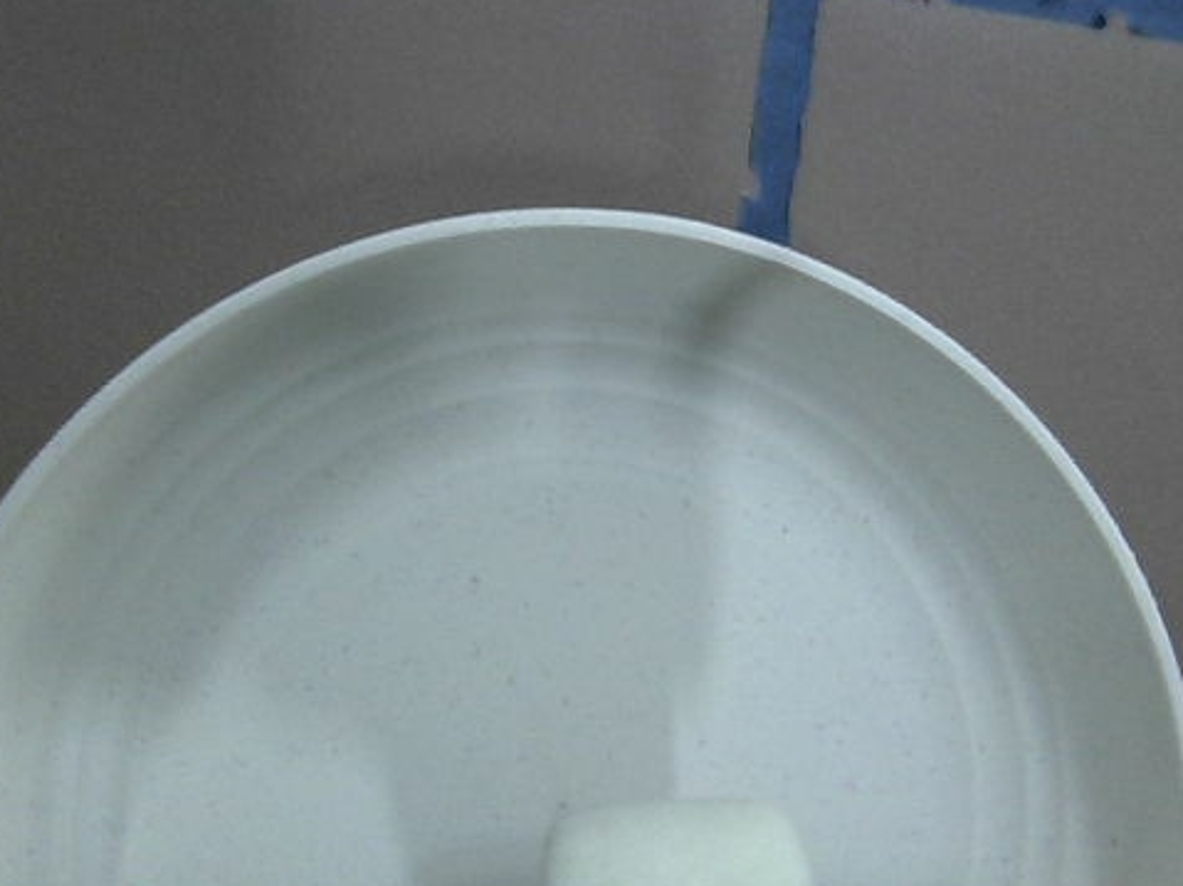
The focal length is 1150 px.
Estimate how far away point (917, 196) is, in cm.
21.0
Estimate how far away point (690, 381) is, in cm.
20.0
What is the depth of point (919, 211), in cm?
21.0
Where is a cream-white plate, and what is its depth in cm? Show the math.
Location: (500, 524)
Endpoints: (542, 213), (542, 845)
Apparent size = 845 − 213 = 632 px
True size ≈ 10.6 cm
Distance = focal length × true size / apparent size = 1150 × 10.6 / 632 = 19.3 cm
